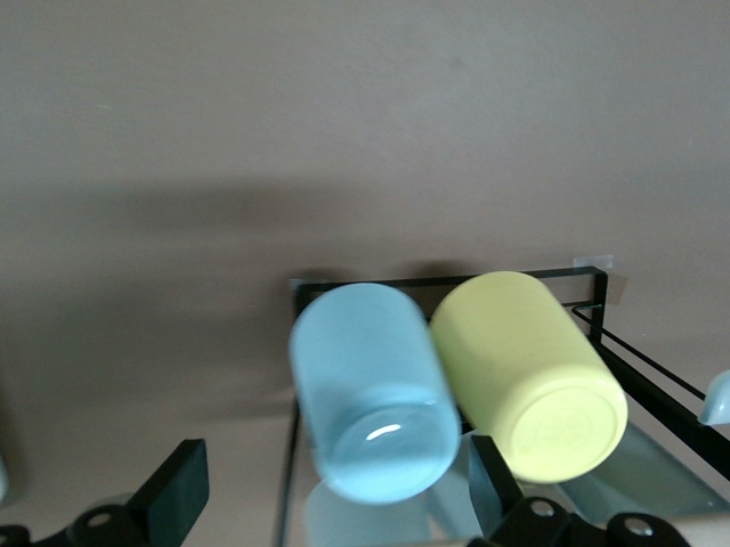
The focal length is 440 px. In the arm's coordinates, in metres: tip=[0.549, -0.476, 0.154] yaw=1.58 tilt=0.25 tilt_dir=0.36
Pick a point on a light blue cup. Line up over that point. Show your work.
Light blue cup: at (371, 393)
Going straight down, the gripper lands at: (340, 430)
Gap right in the picture ≈ 0.013 m
Gap up in the picture ≈ 0.012 m
Picture right, in the arm's axes = (cos(yaw), sin(yaw)) = (cos(1.58), sin(1.58)) = (-0.009, 1.000)
Picture up, in the arm's axes = (-sin(yaw), cos(yaw)) = (-1.000, -0.009)
Move = gap right × picture right + gap up × picture up = 0.013 × (-0.009, 1.000) + 0.012 × (-1.000, -0.009) = (-0.012, 0.013) m
Goal = tip + move = (0.549, -0.476) + (-0.012, 0.013) = (0.537, -0.463) m
Distance to move = √((-0.012)² + 0.013²) = 0.018 m
Already lined up (within 0.02 m)? 0.018 < 0.02, so yes
